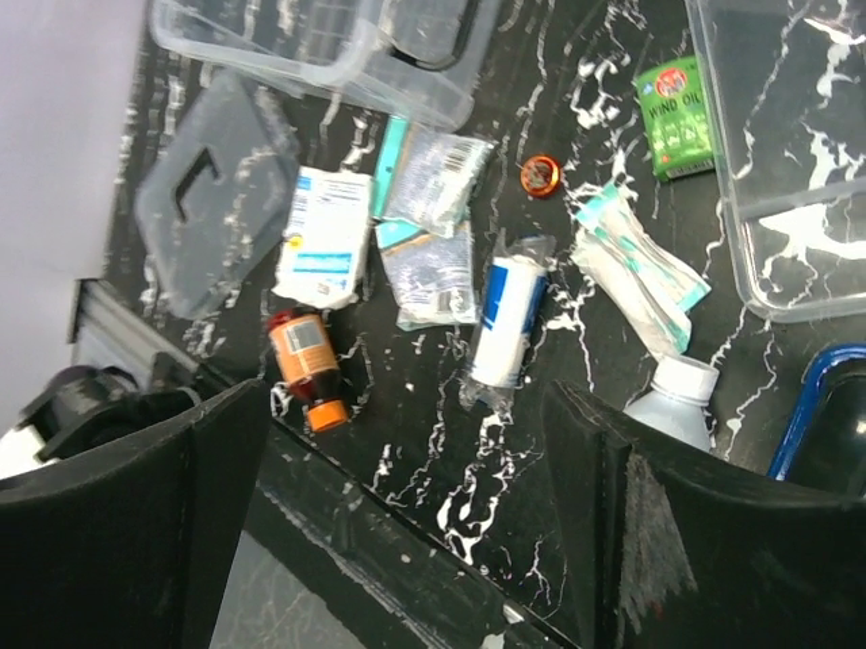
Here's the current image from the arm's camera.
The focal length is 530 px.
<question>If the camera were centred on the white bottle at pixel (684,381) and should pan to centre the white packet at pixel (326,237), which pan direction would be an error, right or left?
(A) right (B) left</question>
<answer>(A)</answer>
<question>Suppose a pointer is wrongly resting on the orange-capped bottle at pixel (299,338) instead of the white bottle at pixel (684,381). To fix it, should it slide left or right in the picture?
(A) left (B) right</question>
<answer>(B)</answer>
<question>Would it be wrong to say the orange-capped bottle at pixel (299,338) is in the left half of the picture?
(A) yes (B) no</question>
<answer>(B)</answer>
